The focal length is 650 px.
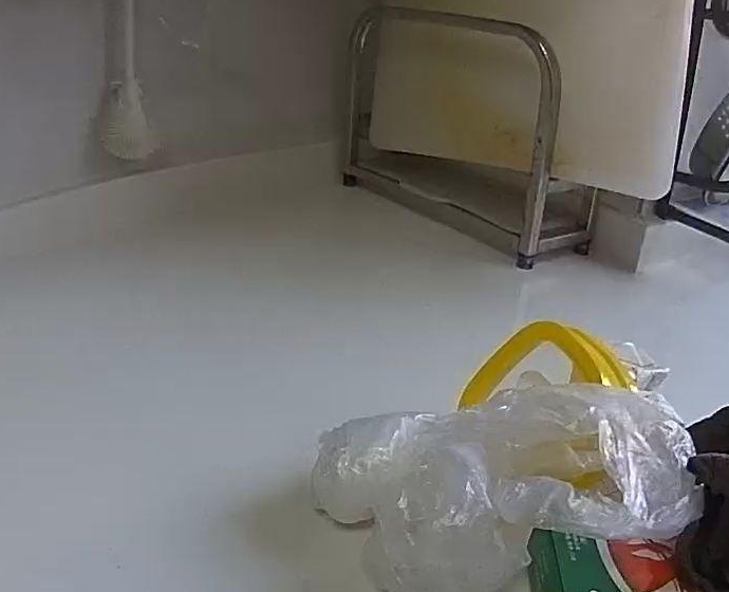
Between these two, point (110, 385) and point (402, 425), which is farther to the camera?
point (110, 385)

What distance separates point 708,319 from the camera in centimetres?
41.5

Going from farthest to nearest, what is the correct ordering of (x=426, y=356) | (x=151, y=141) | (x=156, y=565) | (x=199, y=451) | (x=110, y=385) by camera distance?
1. (x=151, y=141)
2. (x=426, y=356)
3. (x=110, y=385)
4. (x=199, y=451)
5. (x=156, y=565)

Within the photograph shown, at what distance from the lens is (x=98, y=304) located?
37.2cm

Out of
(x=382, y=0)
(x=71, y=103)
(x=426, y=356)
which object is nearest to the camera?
(x=426, y=356)

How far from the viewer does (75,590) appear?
0.187 m

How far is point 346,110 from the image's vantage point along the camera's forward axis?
579 millimetres

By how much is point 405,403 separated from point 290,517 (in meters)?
0.089

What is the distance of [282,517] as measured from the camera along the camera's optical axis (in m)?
0.226

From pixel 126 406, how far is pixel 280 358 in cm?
8.2

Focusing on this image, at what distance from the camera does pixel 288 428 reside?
274 mm

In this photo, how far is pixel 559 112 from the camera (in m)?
0.401

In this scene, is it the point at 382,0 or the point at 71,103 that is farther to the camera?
the point at 382,0

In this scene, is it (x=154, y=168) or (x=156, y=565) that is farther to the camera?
(x=154, y=168)

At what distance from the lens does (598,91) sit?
0.379 m

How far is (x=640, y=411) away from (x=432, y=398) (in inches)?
4.95

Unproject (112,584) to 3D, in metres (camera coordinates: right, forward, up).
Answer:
(-0.086, 0.191, -0.094)

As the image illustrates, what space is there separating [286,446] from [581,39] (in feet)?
1.023

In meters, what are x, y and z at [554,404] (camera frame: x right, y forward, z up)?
(0.060, 0.195, -0.032)

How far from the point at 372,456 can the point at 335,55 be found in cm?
43.7

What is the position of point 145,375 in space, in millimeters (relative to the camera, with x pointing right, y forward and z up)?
(-108, 305, -36)

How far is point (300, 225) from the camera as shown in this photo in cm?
49.8

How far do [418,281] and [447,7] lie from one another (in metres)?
0.223
